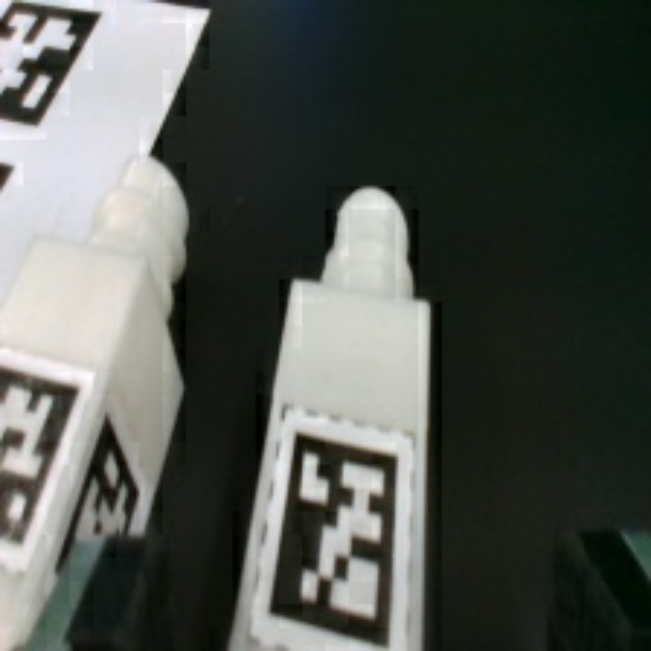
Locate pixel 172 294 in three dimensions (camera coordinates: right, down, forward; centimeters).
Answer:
(-4.9, -0.4, 14.4)

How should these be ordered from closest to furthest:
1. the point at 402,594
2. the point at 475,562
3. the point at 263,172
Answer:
the point at 402,594 → the point at 475,562 → the point at 263,172

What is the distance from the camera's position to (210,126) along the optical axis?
175 mm

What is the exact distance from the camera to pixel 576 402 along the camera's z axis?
12.5 centimetres

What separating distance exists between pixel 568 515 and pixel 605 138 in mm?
93

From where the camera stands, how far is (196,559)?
111 millimetres

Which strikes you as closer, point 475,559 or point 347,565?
point 347,565

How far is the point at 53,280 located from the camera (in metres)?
0.11

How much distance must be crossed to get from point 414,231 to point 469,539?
0.201ft

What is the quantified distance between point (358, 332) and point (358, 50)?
0.378 ft

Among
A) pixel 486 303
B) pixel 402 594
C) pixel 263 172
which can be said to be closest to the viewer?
pixel 402 594

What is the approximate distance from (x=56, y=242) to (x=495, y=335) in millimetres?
117

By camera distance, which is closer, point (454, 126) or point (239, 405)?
point (239, 405)

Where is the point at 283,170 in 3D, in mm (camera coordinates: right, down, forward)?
(-17, -30, 165)

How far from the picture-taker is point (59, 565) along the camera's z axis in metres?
0.09

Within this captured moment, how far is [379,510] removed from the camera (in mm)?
82

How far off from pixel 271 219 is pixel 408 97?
0.205 feet

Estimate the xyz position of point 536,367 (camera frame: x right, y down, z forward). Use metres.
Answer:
(0.058, 0.007, 0.129)

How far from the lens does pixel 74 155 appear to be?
0.561ft

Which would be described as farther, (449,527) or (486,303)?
(486,303)

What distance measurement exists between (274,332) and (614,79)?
145 millimetres

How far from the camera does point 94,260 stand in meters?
0.11

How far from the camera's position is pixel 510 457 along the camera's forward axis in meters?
0.12
